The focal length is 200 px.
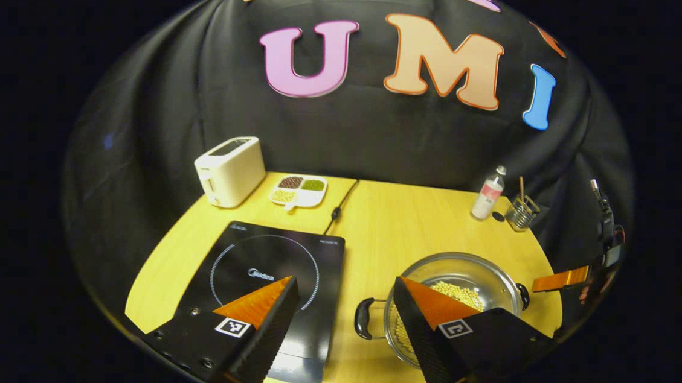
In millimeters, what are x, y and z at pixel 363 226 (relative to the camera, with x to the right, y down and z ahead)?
(54, 94, 446)

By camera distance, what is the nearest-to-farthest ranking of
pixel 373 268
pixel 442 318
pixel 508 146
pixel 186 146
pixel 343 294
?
pixel 442 318, pixel 343 294, pixel 373 268, pixel 508 146, pixel 186 146

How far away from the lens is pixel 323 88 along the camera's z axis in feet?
1.534

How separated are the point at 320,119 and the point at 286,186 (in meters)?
0.249

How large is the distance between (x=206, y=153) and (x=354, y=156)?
17.65 inches

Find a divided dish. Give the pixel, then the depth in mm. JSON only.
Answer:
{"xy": [298, 190], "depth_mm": 545}

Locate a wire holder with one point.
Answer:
[521, 211]

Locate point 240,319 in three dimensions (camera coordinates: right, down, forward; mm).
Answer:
(-56, 79, 72)

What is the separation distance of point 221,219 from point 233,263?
0.207 metres

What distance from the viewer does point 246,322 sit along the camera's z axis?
6.6cm

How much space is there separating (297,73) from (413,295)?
0.604 m

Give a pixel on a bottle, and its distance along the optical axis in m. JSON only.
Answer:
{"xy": [488, 193], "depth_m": 0.398}

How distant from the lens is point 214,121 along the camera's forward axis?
558 millimetres

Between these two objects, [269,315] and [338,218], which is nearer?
[269,315]

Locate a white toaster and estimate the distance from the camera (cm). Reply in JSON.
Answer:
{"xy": [230, 170], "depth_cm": 44.3}

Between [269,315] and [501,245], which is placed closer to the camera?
[269,315]

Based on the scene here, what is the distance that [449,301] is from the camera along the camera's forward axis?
90 mm

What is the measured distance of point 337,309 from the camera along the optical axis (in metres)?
0.269

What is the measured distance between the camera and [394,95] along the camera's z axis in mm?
447

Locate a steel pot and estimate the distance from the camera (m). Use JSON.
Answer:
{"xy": [479, 271], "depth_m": 0.250}

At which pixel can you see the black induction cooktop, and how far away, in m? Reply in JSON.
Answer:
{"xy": [268, 279], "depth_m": 0.269}

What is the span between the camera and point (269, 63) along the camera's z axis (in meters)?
0.429

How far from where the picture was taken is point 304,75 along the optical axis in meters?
0.449
